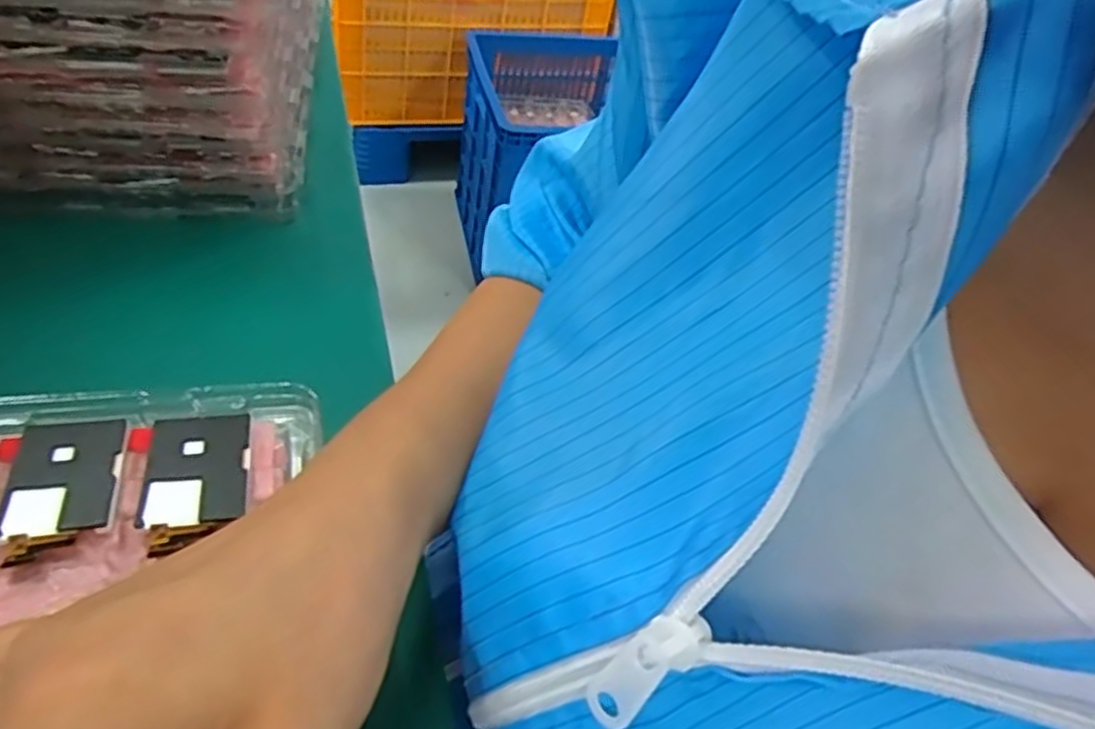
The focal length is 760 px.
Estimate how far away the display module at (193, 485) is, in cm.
26.3
